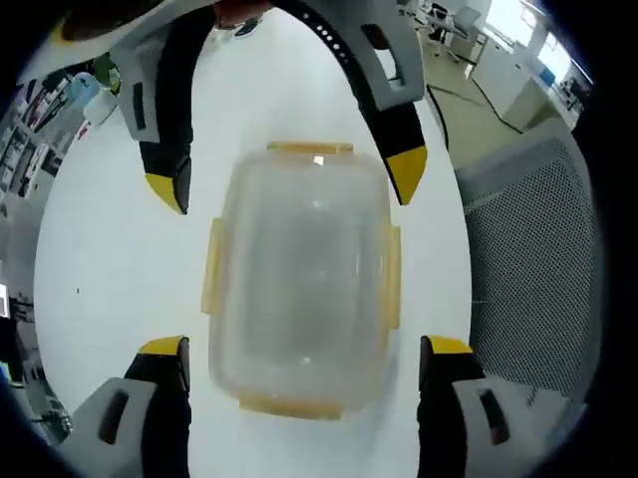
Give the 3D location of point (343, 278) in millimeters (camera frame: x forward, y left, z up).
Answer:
(187, -27, -34)

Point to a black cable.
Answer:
(442, 118)

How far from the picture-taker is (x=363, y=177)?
0.212 metres

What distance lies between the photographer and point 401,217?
0.201 m

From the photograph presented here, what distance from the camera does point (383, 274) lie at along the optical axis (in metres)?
0.187

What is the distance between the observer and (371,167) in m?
0.215

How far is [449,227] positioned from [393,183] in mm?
146

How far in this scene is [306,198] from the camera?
0.208 m

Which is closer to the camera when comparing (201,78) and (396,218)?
(396,218)

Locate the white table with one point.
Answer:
[100,269]

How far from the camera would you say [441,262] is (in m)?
0.189

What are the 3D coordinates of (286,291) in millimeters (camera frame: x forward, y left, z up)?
(186, 25, -46)

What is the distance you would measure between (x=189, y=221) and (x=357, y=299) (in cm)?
19.3

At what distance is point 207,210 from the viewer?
0.682ft

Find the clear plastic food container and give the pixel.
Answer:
(299,279)

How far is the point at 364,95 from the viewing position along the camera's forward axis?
65mm

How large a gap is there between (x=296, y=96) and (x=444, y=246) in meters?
0.273

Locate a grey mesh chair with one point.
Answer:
(528, 249)

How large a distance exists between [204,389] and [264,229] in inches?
7.35

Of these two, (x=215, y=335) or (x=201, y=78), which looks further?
(x=201, y=78)

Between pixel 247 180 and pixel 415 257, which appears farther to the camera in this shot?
pixel 247 180
